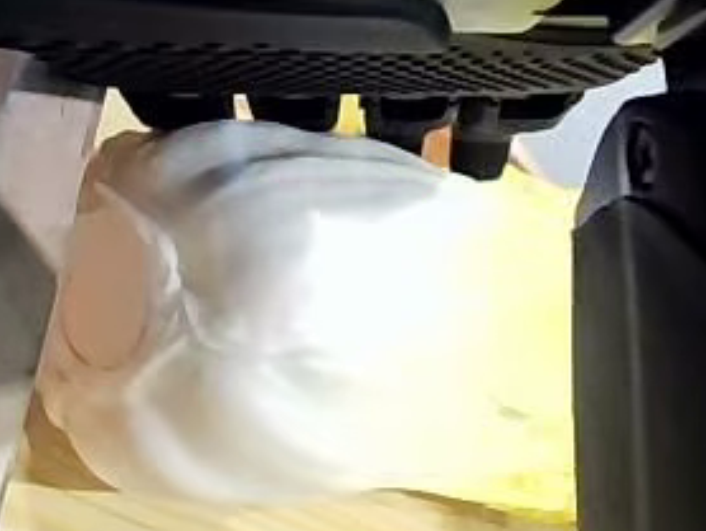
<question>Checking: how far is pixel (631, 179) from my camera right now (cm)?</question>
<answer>6.6 centimeters.</answer>
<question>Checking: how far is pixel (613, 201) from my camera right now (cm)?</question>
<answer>7.0 centimeters.</answer>
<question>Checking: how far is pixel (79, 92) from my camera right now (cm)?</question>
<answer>10.9 centimeters.</answer>
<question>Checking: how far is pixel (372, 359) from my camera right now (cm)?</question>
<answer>11.7 centimeters.</answer>
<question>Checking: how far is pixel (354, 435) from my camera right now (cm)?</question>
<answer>11.9 centimeters.</answer>
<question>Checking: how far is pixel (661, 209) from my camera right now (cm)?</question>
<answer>6.2 centimeters.</answer>
